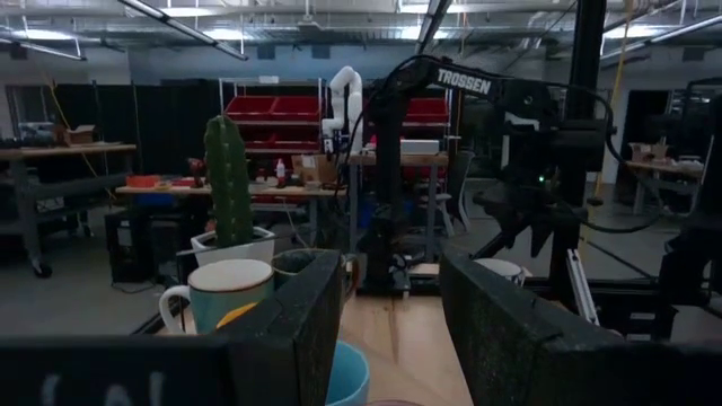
Question: Is a rightward move in the image the correct choice for getting from the green mug at (231, 282) to the blue mug at (350, 376)?
Answer: yes

Question: Which way, right or left, would the blue mug at (350, 376) travel in the picture if someone kicked it straight at the white handle at (178, 291)?
Answer: left

Question: The white handle at (178, 291) would linger in the frame longest under a pan in which direction, right or left?
Answer: left

